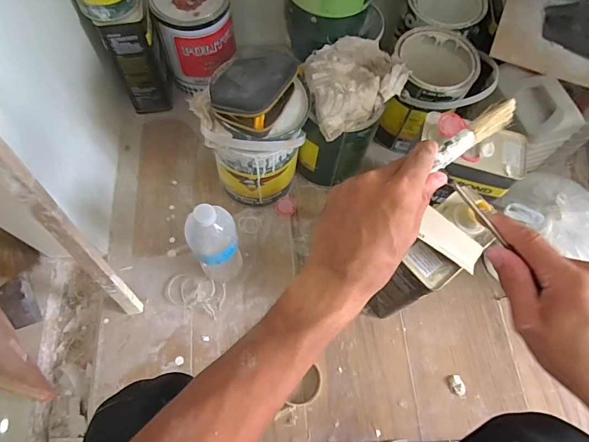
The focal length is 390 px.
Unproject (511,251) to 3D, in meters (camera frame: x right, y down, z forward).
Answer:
(0.174, 0.025, 0.317)

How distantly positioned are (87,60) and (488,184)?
2.471 ft

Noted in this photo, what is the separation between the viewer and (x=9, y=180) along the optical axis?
0.415 metres

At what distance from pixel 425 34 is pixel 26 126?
729mm

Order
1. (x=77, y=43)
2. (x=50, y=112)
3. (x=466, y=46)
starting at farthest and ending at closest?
(x=466, y=46) > (x=77, y=43) > (x=50, y=112)

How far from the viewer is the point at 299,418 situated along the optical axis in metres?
0.671

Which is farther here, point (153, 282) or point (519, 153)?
point (153, 282)

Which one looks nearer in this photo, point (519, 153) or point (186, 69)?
point (519, 153)

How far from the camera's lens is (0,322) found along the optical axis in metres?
0.643

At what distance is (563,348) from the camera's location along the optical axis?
28.5 centimetres

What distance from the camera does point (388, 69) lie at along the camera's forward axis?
71.4cm

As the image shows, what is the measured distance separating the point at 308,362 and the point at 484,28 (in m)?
0.828

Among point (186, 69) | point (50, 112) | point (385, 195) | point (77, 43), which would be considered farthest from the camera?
point (186, 69)

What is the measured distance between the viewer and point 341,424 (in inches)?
26.49

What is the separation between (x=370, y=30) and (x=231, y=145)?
420 millimetres

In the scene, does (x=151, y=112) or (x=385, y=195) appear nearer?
(x=385, y=195)

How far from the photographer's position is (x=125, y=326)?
2.360ft

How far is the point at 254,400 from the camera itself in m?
0.269

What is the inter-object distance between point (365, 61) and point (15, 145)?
57.5 centimetres

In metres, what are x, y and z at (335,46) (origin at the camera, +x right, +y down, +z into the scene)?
(0.077, -0.326, 0.746)

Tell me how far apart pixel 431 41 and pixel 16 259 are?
3.064ft

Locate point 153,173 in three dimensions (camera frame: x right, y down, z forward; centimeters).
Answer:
(-30.8, -10.3, 85.2)

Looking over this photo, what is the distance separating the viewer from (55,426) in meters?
0.687
